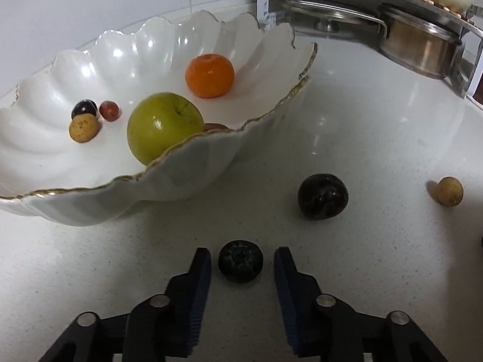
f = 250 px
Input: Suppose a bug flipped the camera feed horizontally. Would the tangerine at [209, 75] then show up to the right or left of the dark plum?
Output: right
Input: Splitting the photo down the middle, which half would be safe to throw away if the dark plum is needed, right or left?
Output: left
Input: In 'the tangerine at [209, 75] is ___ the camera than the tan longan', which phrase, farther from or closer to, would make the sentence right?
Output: farther from
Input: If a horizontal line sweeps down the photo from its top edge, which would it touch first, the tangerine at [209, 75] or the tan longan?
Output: the tangerine
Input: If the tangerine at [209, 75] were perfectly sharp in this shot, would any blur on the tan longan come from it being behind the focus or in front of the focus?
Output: in front of the focus
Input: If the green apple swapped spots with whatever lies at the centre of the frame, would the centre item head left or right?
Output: left
